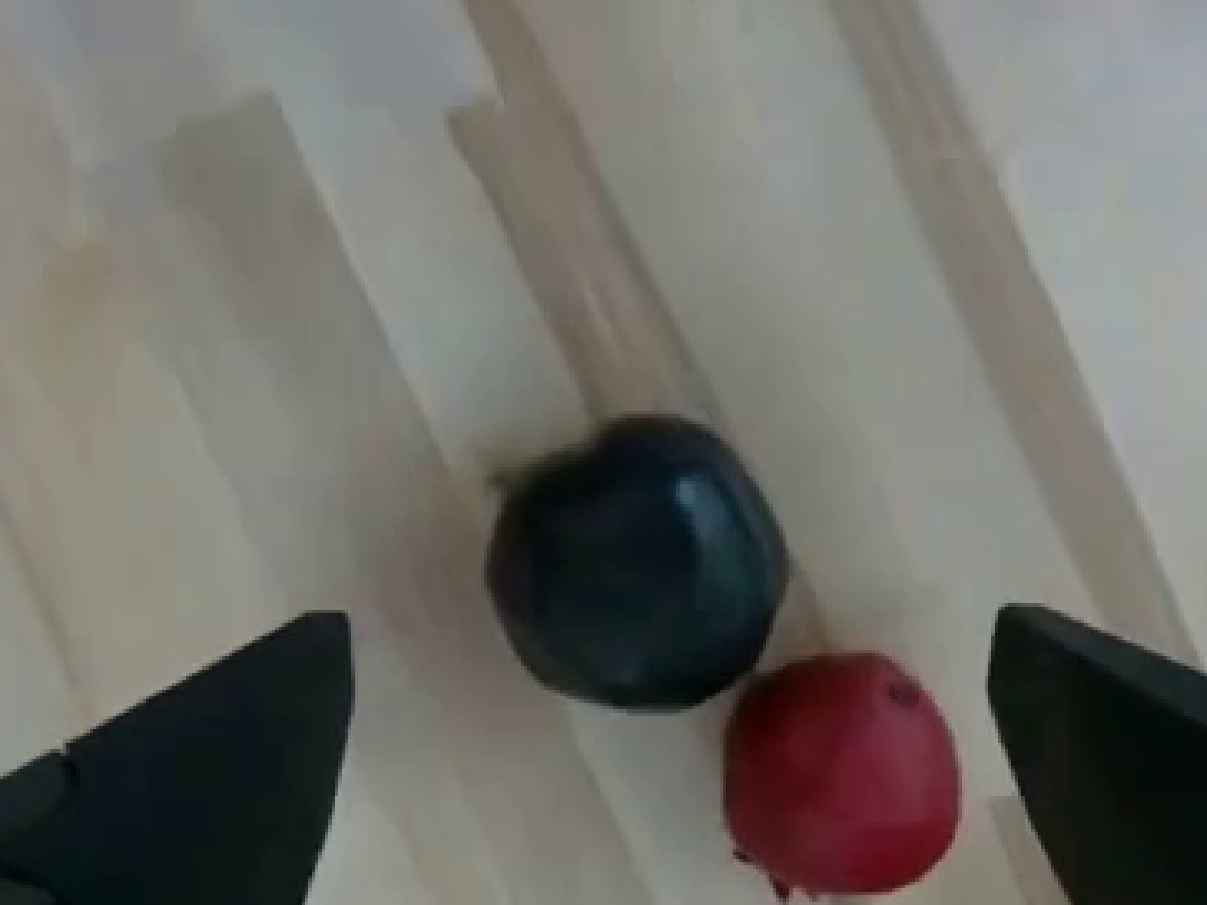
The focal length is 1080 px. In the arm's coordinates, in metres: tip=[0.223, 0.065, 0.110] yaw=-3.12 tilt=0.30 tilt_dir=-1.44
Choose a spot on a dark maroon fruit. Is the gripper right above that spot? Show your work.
Dark maroon fruit: pixel (641, 561)
Where the gripper would land: (669, 562)
Error right in the picture ~ -0.005 m
Error up in the picture ~ 0.000 m
Picture right, in the arm's axes = (cos(yaw), sin(yaw)) = (cos(-3.12), sin(-3.12)) = (-1.000, -0.022)
Picture up, in the arm's axes = (-sin(yaw), cos(yaw)) = (0.022, -1.000)
Move = error right * picture right + error up * picture up = -0.005 * (-1.000, -0.022) + 0.000 * (0.022, -1.000) = (0.005, 0.000) m
Goal = tip + move = (0.223, 0.065) + (0.005, 0.000) = (0.228, 0.065) m
Length of the move = sqrt(0.005**2 + 0.000**2) = 0.005 m
Lined up (within 0.02 m)? 0.005 < 0.02, so yes
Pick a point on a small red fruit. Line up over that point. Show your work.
Small red fruit: pixel (843, 770)
Where the gripper would land: (669, 562)
Error right in the picture ~ 0.031 m
Error up in the picture ~ -0.038 m
Picture right, in the arm's axes = (cos(yaw), sin(yaw)) = (cos(-3.12), sin(-3.12)) = (-1.000, -0.022)
Picture up, in the arm's axes = (-sin(yaw), cos(yaw)) = (0.022, -1.000)
Move = error right * picture right + error up * picture up = 0.031 * (-1.000, -0.022) + (-0.038) * (0.022, -1.000) = (-0.032, 0.037) m
Goal = tip + move = (0.223, 0.065) + (-0.032, 0.037) = (0.191, 0.102) m
Length of the move = sqrt((-0.032)**2 + 0.037**2) = 0.049 m
Lined up before the move (within 0.02 m)? 0.049 >= 0.02, so no
